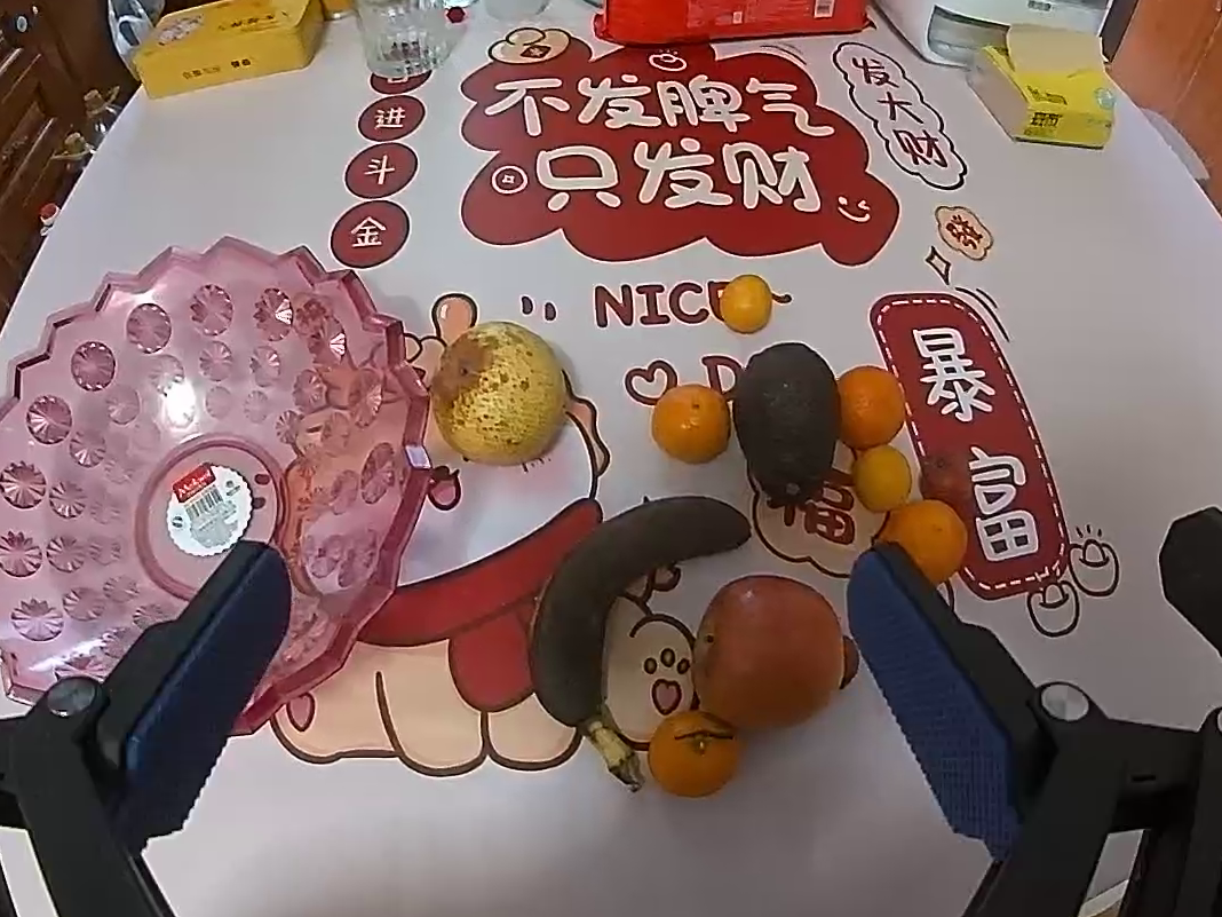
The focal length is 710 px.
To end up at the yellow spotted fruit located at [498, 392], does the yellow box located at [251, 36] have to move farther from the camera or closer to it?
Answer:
Closer.
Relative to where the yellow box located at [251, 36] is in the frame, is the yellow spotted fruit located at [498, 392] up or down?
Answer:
Down.
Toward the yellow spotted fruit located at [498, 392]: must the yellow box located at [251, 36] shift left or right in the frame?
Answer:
Right.
